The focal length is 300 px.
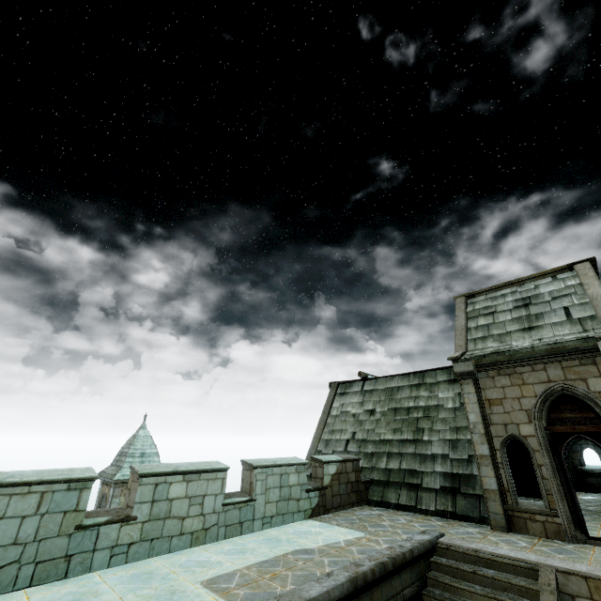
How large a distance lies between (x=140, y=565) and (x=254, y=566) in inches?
92.2

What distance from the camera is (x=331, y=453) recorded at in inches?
586

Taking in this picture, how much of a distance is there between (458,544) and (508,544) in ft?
4.18

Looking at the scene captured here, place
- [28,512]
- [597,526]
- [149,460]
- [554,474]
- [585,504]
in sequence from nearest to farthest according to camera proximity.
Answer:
1. [28,512]
2. [554,474]
3. [597,526]
4. [585,504]
5. [149,460]

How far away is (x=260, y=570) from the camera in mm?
5926

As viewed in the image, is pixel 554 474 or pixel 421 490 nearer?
pixel 554 474

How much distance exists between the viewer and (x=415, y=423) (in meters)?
13.2

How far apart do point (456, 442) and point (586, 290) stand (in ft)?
22.6

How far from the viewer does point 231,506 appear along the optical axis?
26.5 ft

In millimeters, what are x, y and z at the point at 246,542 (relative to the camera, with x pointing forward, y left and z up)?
(7539, 1355, -6067)

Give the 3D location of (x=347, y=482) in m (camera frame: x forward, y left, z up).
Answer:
(11.55, -1.82, -6.99)

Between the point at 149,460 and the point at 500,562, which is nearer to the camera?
the point at 500,562

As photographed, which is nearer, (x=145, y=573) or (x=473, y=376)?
(x=145, y=573)

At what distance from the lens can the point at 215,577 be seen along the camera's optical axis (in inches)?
222

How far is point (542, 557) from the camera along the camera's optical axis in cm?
658

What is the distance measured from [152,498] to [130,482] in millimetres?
649

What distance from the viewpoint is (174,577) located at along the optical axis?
18.4 ft

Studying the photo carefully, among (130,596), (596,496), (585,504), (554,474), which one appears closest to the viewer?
(130,596)

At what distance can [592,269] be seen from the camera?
405 inches

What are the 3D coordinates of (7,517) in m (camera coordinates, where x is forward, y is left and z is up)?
(5.25, 5.12, -3.80)

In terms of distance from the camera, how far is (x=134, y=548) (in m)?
6.37

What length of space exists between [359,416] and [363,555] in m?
9.02

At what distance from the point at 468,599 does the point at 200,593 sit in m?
5.71
